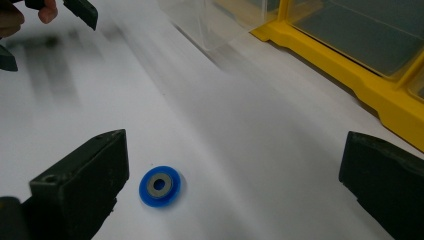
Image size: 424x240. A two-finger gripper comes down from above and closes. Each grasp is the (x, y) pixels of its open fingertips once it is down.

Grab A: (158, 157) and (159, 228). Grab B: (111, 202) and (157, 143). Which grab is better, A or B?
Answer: A

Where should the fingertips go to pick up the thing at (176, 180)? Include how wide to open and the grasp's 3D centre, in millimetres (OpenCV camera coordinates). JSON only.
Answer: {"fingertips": [[132, 216], [189, 163]], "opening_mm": 52, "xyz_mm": [-35, 49, 154]}

